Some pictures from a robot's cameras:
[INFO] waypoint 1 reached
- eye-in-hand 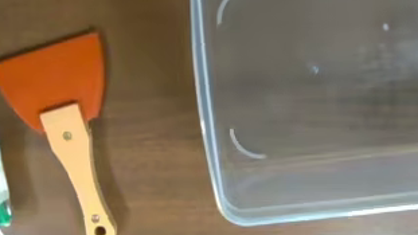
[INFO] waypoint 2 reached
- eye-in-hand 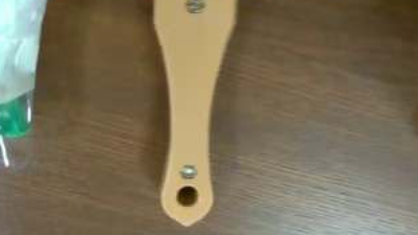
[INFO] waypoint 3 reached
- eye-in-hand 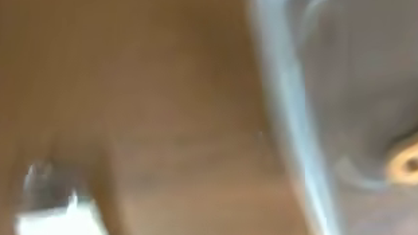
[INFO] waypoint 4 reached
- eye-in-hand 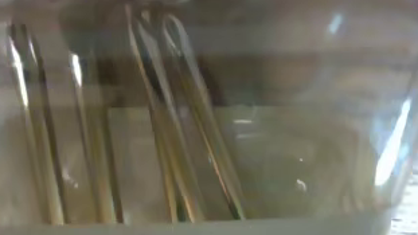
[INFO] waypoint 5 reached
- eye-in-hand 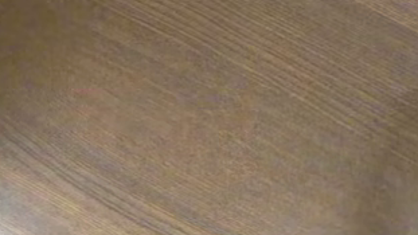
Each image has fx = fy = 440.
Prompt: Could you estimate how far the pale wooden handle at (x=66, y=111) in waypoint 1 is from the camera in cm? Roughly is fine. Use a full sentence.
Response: The depth at the pale wooden handle at (x=66, y=111) in waypoint 1 is 36 centimetres.

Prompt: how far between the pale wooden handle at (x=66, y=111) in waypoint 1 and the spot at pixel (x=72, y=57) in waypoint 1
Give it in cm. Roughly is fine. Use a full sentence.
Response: The Euclidean distance from the pale wooden handle at (x=66, y=111) in waypoint 1 to the spot at pixel (x=72, y=57) in waypoint 1 measures 5 centimetres.

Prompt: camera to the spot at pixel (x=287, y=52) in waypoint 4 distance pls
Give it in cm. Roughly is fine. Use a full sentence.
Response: The camera is separated from the spot at pixel (x=287, y=52) in waypoint 4 by 9 centimetres.

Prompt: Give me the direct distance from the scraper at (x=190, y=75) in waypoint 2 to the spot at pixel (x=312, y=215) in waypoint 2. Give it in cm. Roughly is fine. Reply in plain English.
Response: Straight-line distance, the scraper at (x=190, y=75) in waypoint 2 to the spot at pixel (x=312, y=215) in waypoint 2: 11 centimetres.

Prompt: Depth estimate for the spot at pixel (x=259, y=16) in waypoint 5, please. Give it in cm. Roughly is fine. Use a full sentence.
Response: The camera is separated from the spot at pixel (x=259, y=16) in waypoint 5 by 40 centimetres.

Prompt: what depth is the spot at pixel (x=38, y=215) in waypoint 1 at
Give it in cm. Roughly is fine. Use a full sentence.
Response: The spot at pixel (x=38, y=215) in waypoint 1 is at a depth of 39 centimetres.

